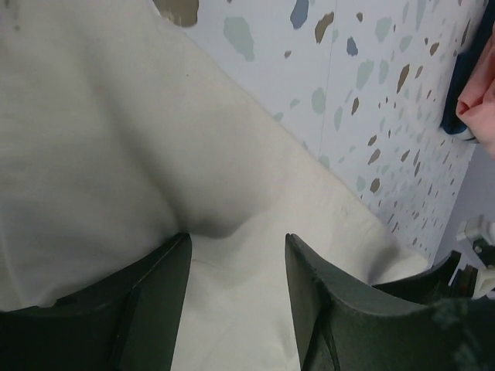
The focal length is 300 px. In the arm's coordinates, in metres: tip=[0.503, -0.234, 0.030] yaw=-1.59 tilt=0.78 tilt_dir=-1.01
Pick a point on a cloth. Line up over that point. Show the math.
Cloth: pixel (133, 146)
Spot straight below the gripper: (213, 221)
Gap right in the image ≈ -0.035 m
Gap up in the image ≈ 0.049 m
Image right, in the arm's axes = (cos(yaw), sin(yaw)) = (cos(-1.59), sin(-1.59)) = (-0.019, -1.000)
Image up, in the arm's axes = (-sin(yaw), cos(yaw)) = (1.000, -0.019)
Move = gap right × image right + gap up × image up = -0.035 × (-0.019, -1.000) + 0.049 × (1.000, -0.019) = (0.050, 0.034) m
Goal = tip + move = (0.503, -0.234) + (0.050, 0.034) = (0.553, -0.200) m
Distance to move = √(0.050² + 0.034²) = 0.060 m
Lined up before moving (within 0.02 m)? 0.060 ≥ 0.02, so no
